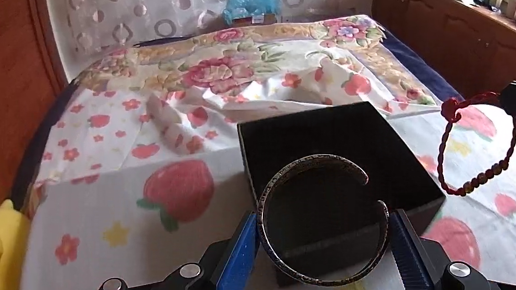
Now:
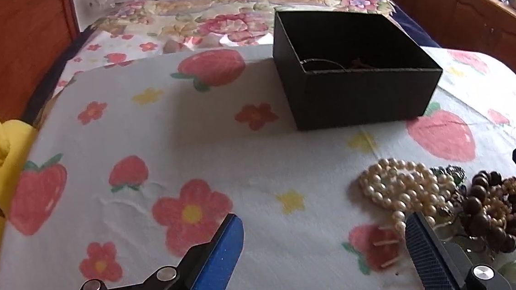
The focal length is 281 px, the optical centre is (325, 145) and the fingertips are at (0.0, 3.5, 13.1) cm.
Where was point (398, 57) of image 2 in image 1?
[391, 171]
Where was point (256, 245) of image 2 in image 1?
out of view
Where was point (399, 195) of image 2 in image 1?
out of view
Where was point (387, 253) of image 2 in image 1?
out of view
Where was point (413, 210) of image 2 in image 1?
out of view
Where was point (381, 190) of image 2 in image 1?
out of view
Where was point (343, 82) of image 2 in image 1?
[323, 250]
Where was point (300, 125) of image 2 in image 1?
[281, 280]
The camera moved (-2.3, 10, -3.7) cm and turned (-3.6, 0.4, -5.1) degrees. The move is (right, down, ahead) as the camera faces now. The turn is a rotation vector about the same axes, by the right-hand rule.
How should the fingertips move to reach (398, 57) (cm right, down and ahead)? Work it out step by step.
Match in image 1: (391, 171)
Lens distortion: small
Without the rotation = (391, 171) rotated by (3.6, -0.4, 5.1) degrees = (387, 159)
Disparity in y = 159 - 57 = 102 px
Pixels from centre = 159 - 145 = 14 px
Depth = (focal length × move down - pixels from centre × move ahead) / disparity = (281 × 10 - 14 × (-3.7)) / 102 = (2810 - (-51.8)) / 102 = 2861.8 / 102 = 28.1 cm
Right of the camera ≈ 7.7 cm
Down from the camera ≈ -9.3 cm
Offset = (right, down, depth) - fingertips = (7.7, -9.3, 28.1) - (0.0, 3.5, 13.1) = (7.7, -12.8, 15.0) cm
Between the fingers? no
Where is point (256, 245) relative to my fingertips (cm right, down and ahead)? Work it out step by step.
Match in image 1: out of view, so can't triangulate
Estimated depth ≈ 15.8 cm
Right of the camera ≈ -4.2 cm
Down from the camera ≈ 6.0 cm
Offset = (right, down, depth) - fingertips = (-4.2, 6.0, 15.8) - (0.0, 3.5, 13.1) = (-4.2, 2.5, 2.7) cm
Between the fingers? no
